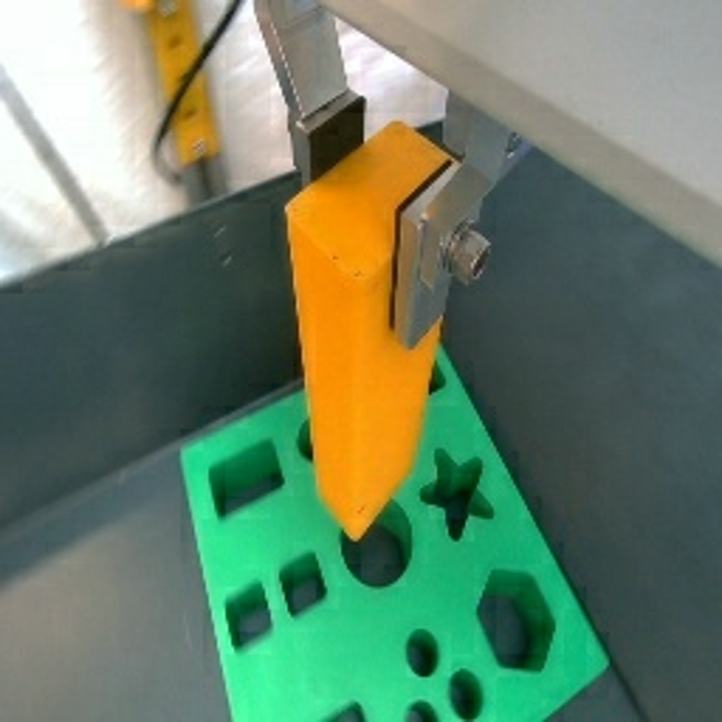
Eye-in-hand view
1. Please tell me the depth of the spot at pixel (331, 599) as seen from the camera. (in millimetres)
That's 298 millimetres.
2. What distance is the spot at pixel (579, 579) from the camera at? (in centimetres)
Around 34.7 centimetres.
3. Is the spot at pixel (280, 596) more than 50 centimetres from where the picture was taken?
No.
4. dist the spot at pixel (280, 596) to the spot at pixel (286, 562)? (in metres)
Estimated: 0.017 metres.
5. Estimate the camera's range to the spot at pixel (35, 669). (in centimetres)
Around 31.7 centimetres.
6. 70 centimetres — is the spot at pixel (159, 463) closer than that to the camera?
Yes.
